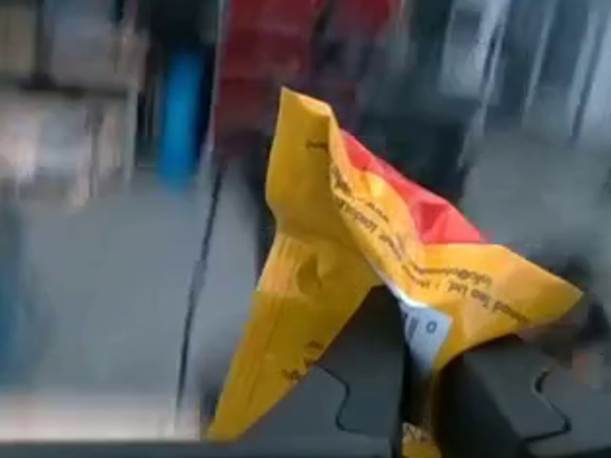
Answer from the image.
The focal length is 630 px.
The depth gap between point x=522, y=392 and the farther point x=305, y=195 is 0.04 m.
Seen from the camera, of point x=394, y=222 and point x=156, y=340 the further one is point x=156, y=340.
Point x=109, y=8 and point x=156, y=340 sit about 2.39 m from each other.
Depth comparison of point x=6, y=239 and point x=245, y=2: the farther is point x=245, y=2.
